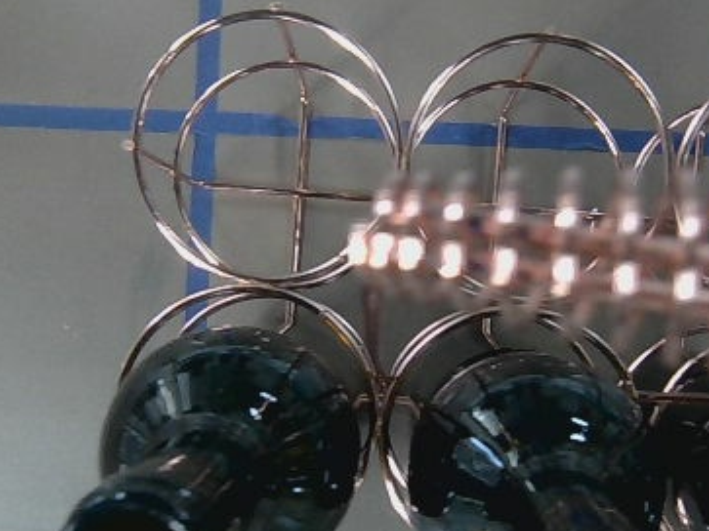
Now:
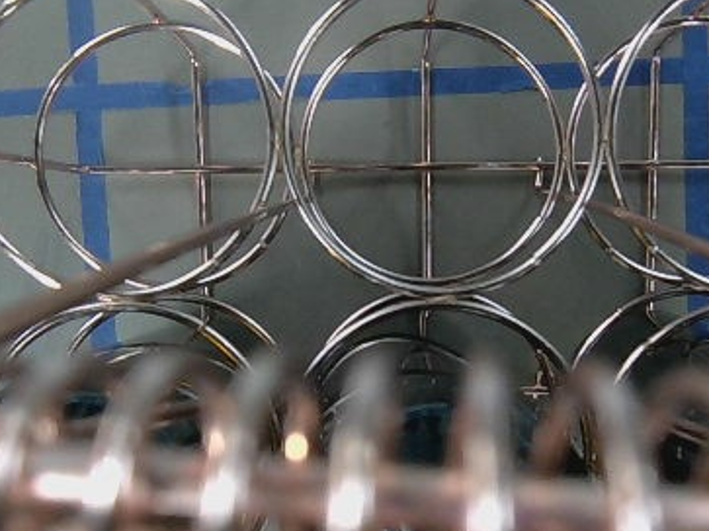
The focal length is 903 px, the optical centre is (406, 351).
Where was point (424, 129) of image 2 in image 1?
[497, 176]
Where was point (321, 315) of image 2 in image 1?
[392, 329]
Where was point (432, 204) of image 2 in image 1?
hidden
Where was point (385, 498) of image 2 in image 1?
moved
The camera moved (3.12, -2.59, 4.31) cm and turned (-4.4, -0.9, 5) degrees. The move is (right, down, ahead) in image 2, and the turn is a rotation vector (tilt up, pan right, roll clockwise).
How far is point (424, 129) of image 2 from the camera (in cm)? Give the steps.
Match in image 1: (497, 176)
Lens distortion: small
Without the rotation = (497, 176) rotated by (4.4, 0.9, -5) degrees = (494, 94)
Shift in x = 494 - 424 = 70 px
Pixels from centre = 494 - 406 = 88 px
Depth = (focal length * move right - pixels from centre * move ahead) / shift = (903 * 3.12 - 88 * 4.31) / 70 = (2817.36 - 379.28) / 70 = 2438.08 / 70 = 34.8 cm
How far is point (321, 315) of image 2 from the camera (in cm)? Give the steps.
Match in image 1: (392, 329)
Lens distortion: small
Without the rotation = (392, 329) rotated by (4.4, 0.9, -5) degrees = (401, 260)
Shift in x = 401 - 321 = 80 px
Pixels from centre = 401 - 406 = -5 px
Depth = (focal length * move right - pixels from centre * move ahead) / shift = (903 * 3.12 - (-5) * 4.31) / 80 = (2817.36 - (-21.55)) / 80 = 2838.91 / 80 = 35.5 cm
